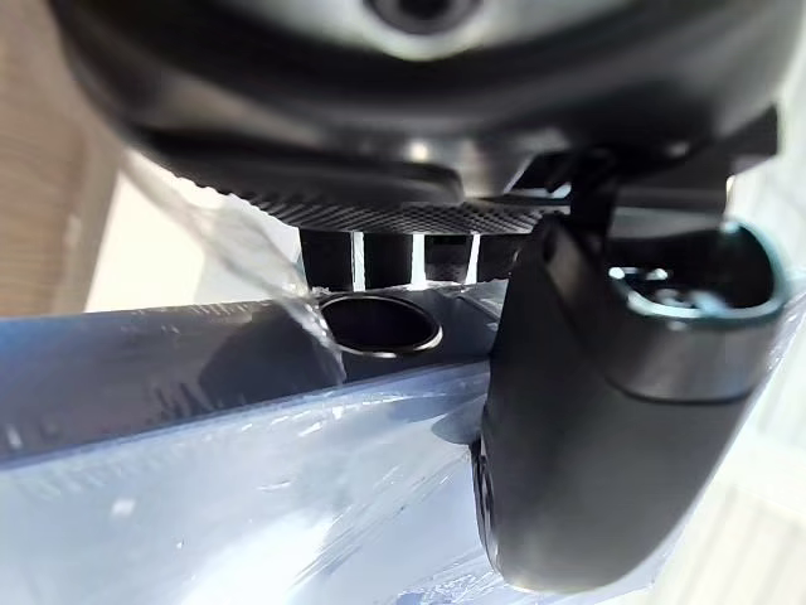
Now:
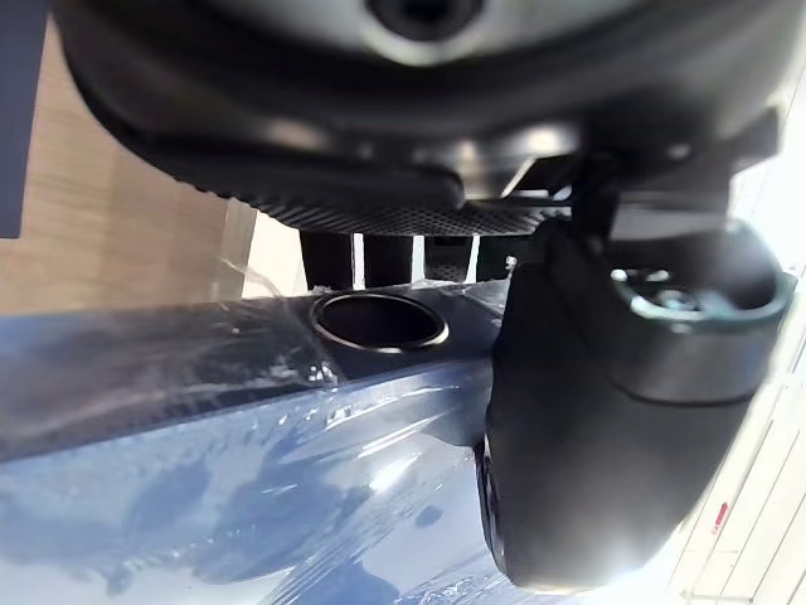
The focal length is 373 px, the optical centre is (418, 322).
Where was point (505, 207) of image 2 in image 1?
on the gripper
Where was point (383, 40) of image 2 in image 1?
moved
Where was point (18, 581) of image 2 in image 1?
out of view
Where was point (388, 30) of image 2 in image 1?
moved
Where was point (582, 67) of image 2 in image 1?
on the gripper
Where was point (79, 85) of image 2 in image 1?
on the gripper
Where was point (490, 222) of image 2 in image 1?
on the gripper
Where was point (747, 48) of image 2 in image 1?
on the gripper
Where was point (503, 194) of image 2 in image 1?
on the gripper
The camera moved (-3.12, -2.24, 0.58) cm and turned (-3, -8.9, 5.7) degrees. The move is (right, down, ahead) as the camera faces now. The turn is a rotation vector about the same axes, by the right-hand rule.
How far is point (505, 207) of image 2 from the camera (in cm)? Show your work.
In image 1: it moves with the camera, so can't triangulate
Depth by eye ≈ 6.6 cm
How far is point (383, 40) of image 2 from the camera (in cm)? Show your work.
In image 1: it moved, so can't triangulate
Depth by eye ≈ 3.9 cm
